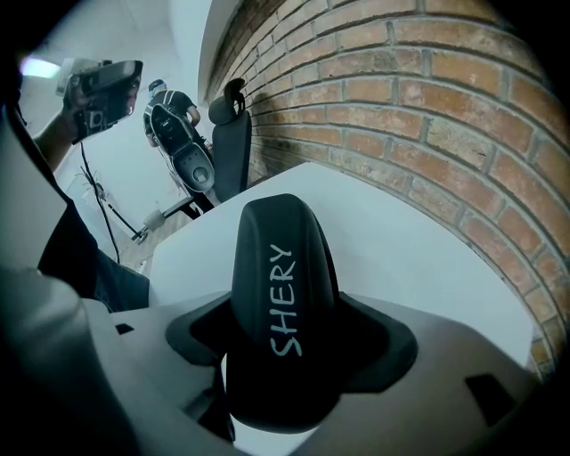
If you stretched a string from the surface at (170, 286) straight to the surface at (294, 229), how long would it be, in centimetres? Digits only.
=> 30
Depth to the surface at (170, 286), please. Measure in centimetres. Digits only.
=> 22
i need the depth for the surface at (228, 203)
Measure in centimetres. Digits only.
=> 37
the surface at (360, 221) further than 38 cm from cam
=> No.
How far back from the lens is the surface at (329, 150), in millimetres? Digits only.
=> 363
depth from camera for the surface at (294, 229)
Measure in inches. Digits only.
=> 4
